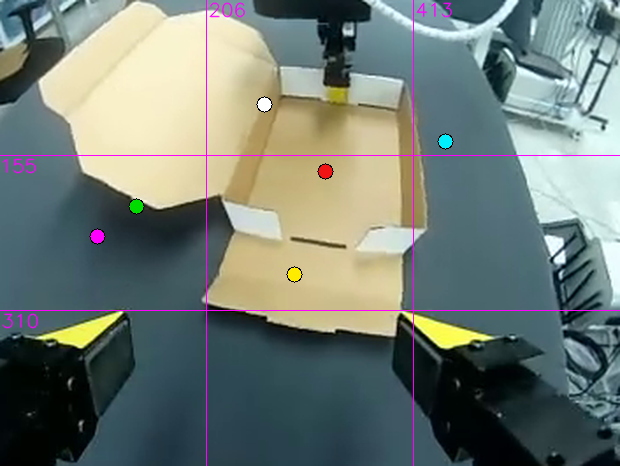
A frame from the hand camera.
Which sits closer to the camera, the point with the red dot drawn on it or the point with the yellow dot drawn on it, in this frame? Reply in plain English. The point with the yellow dot drawn on it.
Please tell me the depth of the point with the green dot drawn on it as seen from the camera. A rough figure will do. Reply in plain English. The camera is 31 centimetres from the point with the green dot drawn on it.
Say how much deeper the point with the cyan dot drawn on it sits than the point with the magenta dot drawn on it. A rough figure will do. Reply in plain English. Around 10 centimetres deeper.
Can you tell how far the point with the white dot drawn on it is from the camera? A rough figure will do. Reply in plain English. About 34 centimetres.
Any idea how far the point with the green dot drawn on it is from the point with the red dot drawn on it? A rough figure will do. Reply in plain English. Close to 18 centimetres.
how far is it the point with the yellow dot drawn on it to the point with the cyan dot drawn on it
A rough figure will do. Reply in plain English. Around 23 centimetres.
